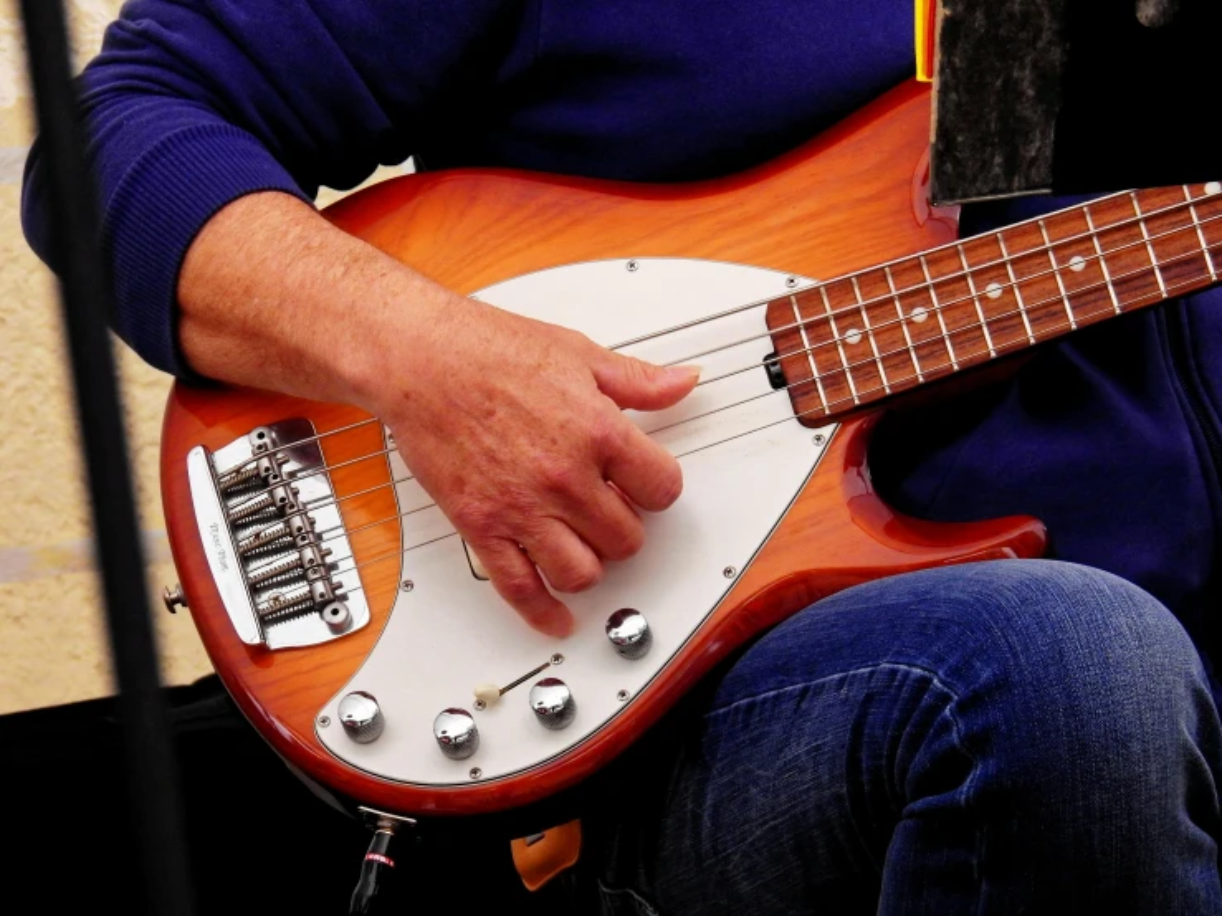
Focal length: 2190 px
[INFO] distance from camera to the white pickguard near (653, 581): 104 cm.
[INFO] depth at the guitar cable near (372, 870): 100 cm.
[INFO] camera range to the guitar bridge near (276, 538): 104 cm.
[INFO] the spot at (906, 410) vs the spot at (1189, 22) depth delta: 37 cm.
[INFO] the fret wire near (839, 343) compared to the spot at (954, 725), nearer: The spot at (954, 725).
[INFO] depth reading for the spot at (571, 123): 111 cm.
